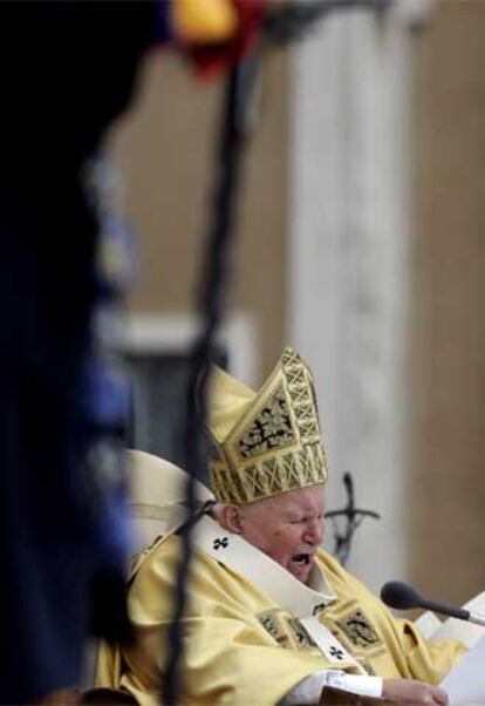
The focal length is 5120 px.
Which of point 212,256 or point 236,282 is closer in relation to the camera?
point 212,256

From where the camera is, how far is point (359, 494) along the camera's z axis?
19172 millimetres

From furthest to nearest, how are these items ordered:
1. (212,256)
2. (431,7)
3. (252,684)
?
1. (431,7)
2. (252,684)
3. (212,256)

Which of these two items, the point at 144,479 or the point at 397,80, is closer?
the point at 144,479

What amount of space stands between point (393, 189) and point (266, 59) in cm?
1457

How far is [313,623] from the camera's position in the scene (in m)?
9.75

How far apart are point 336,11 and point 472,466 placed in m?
13.8

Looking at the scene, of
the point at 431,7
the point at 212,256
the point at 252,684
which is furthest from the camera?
the point at 431,7

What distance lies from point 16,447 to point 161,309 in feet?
52.0

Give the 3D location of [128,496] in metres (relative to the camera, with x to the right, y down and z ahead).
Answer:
(-0.14, 0.18, 6.26)

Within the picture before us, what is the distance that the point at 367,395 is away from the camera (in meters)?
20.3

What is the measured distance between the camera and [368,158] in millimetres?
20469

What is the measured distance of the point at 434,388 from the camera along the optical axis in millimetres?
20266

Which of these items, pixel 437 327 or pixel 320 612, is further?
pixel 437 327

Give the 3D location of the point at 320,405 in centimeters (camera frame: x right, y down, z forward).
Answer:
(30, 20, 1989)

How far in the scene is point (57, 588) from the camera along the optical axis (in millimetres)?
6012

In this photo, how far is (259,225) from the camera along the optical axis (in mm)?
21219

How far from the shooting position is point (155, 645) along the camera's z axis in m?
8.96

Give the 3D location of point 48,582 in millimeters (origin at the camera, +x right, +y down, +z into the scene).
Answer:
(-227, 268, 5996)

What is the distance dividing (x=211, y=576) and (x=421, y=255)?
11.2 meters

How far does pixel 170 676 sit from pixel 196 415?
0.32 m

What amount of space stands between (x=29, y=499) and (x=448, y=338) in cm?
1445

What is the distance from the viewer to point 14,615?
5.93 metres
